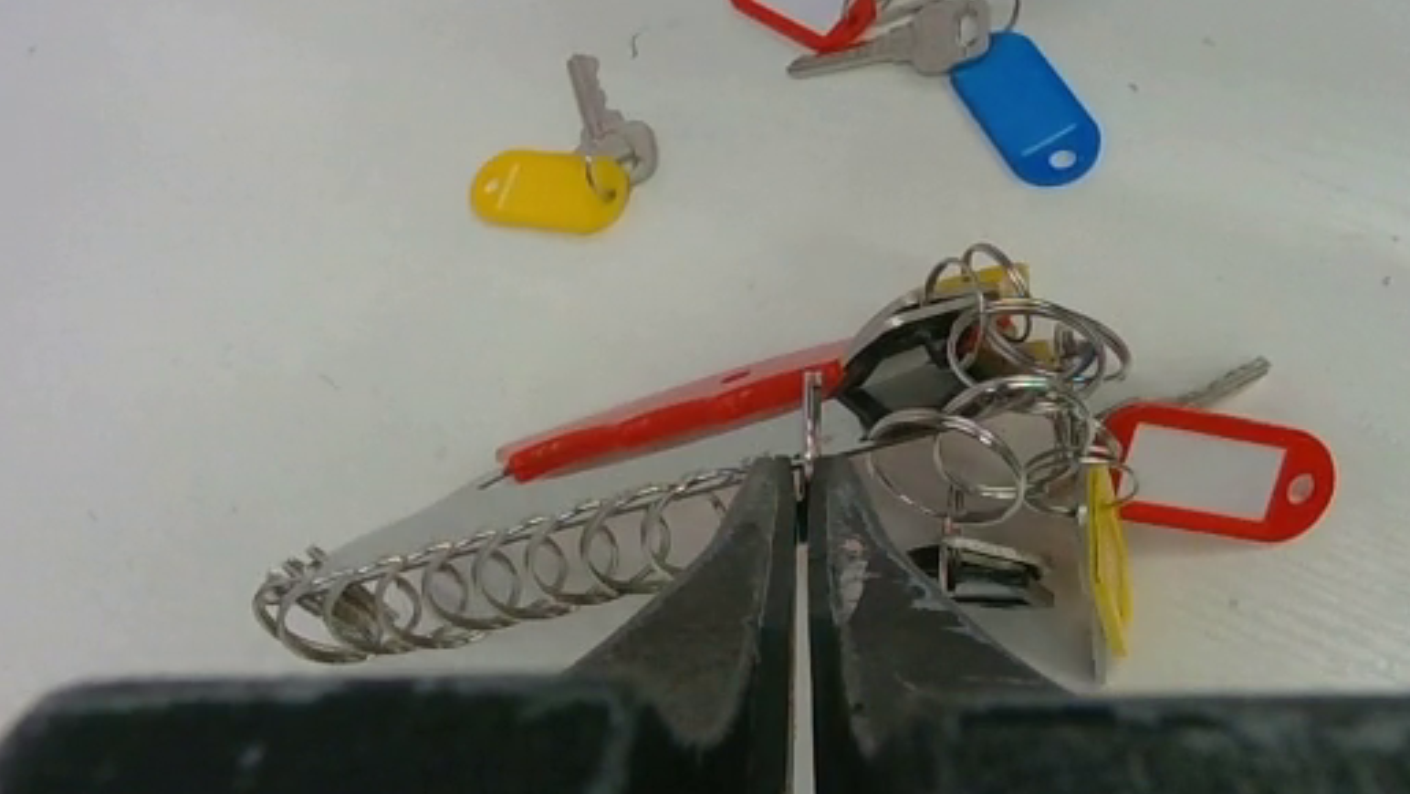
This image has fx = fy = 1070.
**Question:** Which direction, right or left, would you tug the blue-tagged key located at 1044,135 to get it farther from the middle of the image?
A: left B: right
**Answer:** B

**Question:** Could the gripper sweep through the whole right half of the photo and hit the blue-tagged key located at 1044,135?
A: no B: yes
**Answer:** B

